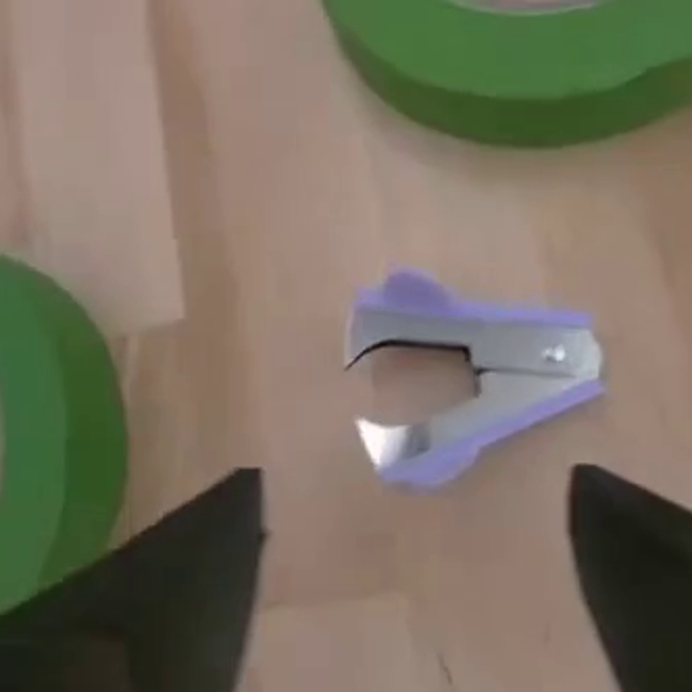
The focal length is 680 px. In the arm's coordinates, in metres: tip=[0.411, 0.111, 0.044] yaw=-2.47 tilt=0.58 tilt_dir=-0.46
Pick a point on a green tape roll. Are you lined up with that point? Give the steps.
Green tape roll: at (559, 76)
Going straight down, the gripper lands at: (464, 492)
Offset right in the image ≈ 0.025 m
Offset up in the image ≈ 0.088 m
Image right, in the arm's axes = (cos(yaw), sin(yaw)) = (cos(-2.47), sin(-2.47)) = (-0.783, -0.622)
Image up, in the arm's axes = (-sin(yaw), cos(yaw)) = (0.622, -0.783)
Move = offset right · image right + offset up · image up = 0.025 · (-0.783, -0.622) + 0.088 · (0.622, -0.783) = (0.035, -0.084) m
New position = tip + move = (0.411, 0.111) + (0.035, -0.084) = (0.446, 0.027) m
Length of the move = √(0.035² + (-0.084)²) = 0.091 m
Lined up (within 0.02 m)? 0.091 ≥ 0.02, so no
